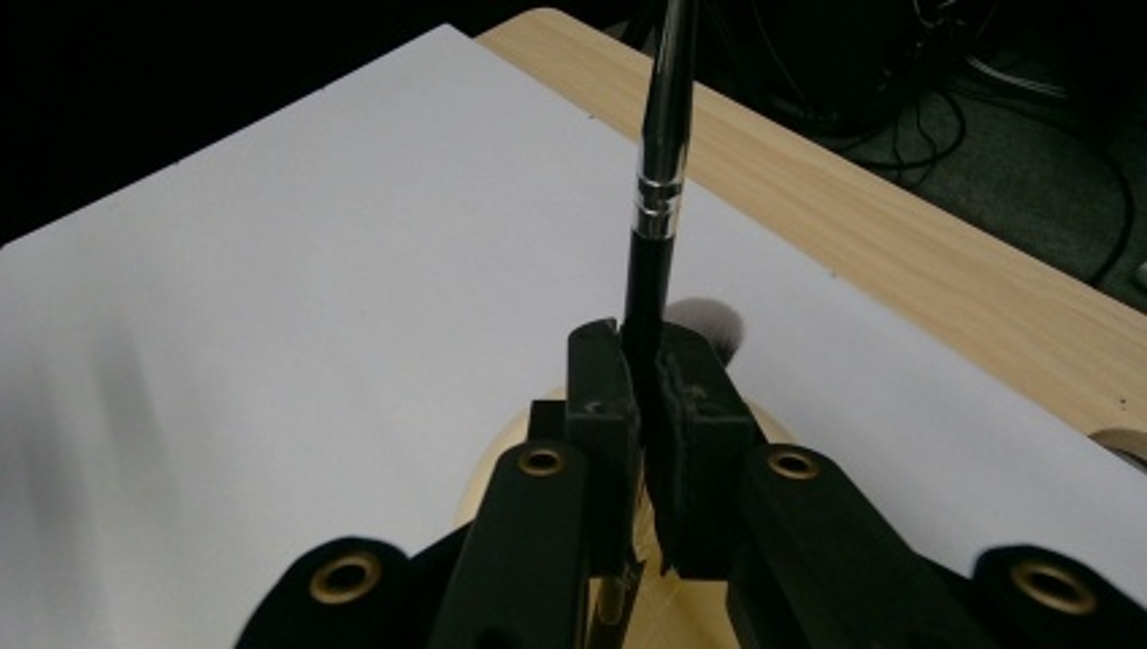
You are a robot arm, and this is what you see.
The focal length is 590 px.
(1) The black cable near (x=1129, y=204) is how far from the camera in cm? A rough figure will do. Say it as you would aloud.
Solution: One hundred sixteen centimetres.
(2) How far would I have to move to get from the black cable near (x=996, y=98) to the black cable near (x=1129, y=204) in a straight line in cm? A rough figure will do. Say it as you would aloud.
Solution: Thirty-eight centimetres.
